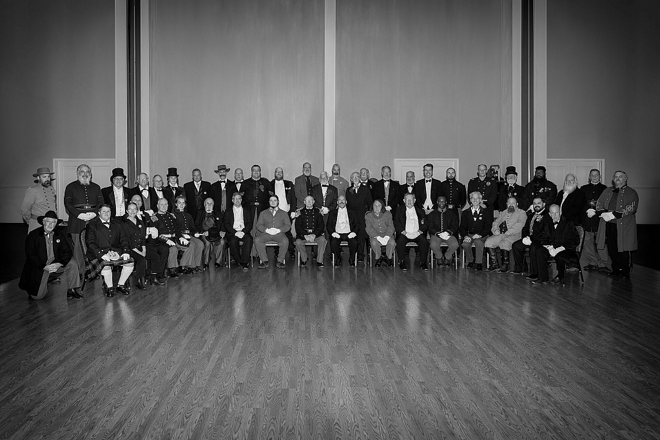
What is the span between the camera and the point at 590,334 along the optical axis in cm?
452

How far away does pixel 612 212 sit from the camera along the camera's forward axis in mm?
7605

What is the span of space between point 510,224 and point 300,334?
485 centimetres

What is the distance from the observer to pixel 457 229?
8.72 meters

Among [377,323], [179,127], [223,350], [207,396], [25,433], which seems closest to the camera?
[25,433]

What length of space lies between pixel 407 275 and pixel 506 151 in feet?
17.5

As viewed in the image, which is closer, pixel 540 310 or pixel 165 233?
pixel 540 310

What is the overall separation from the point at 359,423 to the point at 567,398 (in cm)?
124

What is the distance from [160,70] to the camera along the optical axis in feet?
38.5

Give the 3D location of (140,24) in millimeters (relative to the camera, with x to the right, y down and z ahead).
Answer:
(-3979, -4094, 11594)

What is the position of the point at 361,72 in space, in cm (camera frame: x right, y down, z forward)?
(66, -314, 1175)

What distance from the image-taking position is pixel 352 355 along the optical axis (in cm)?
395

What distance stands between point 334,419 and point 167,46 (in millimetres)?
10646

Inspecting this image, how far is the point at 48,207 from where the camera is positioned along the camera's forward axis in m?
7.64

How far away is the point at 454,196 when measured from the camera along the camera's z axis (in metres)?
9.64

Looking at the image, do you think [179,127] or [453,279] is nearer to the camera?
[453,279]

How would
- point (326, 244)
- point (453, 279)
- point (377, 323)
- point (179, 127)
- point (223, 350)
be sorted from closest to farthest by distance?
point (223, 350) < point (377, 323) < point (453, 279) < point (326, 244) < point (179, 127)

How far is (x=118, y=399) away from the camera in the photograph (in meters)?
3.12

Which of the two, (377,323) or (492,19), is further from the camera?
(492,19)

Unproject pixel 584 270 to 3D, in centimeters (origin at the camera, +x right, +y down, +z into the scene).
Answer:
(366, 72, 793)

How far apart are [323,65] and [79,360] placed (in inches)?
359

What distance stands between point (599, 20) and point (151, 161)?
34.0 feet

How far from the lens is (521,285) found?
269 inches
